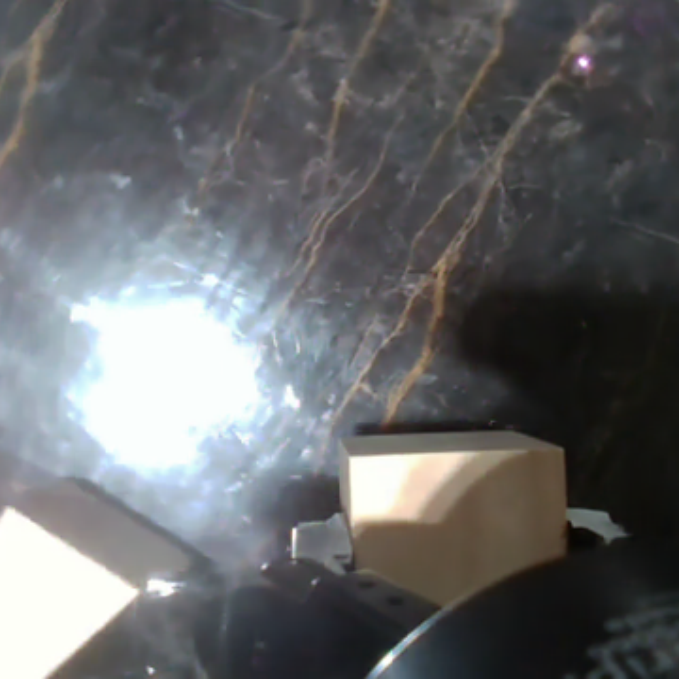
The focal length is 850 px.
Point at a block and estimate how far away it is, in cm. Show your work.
Pixel: (451, 496)
Edge pixels: (348, 521), (565, 515)
Size in the image = √((565 - 348)² + (521 - 515)²) = 217 px
True size ≈ 4.7 cm
Distance from the camera = focal length · true size / size in the image = 850 · 4.7 / 217 = 18.4 cm
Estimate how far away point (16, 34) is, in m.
0.27
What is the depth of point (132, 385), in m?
0.27
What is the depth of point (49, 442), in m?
0.27
